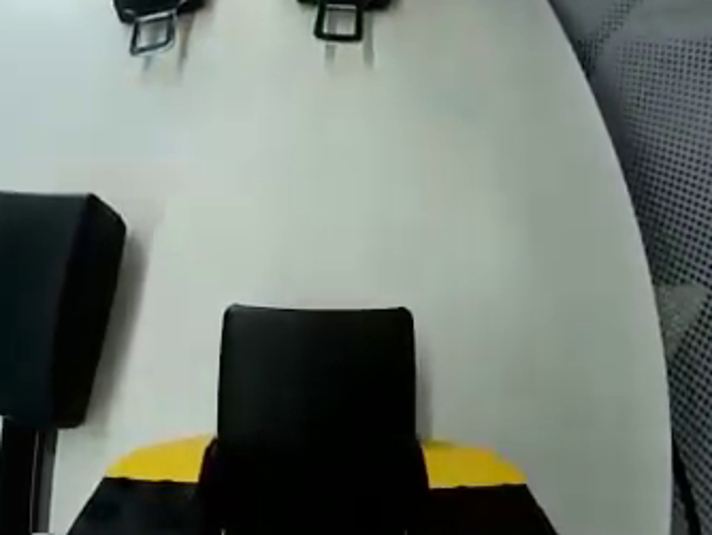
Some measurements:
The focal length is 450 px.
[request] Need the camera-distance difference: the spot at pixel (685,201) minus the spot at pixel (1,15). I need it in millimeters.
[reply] -39
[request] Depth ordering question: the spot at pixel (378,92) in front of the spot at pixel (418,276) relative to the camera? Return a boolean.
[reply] False
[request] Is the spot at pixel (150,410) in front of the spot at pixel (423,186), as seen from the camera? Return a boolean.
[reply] True
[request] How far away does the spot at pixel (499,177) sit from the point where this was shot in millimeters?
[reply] 167
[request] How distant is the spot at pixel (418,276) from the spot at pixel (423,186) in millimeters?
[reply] 35
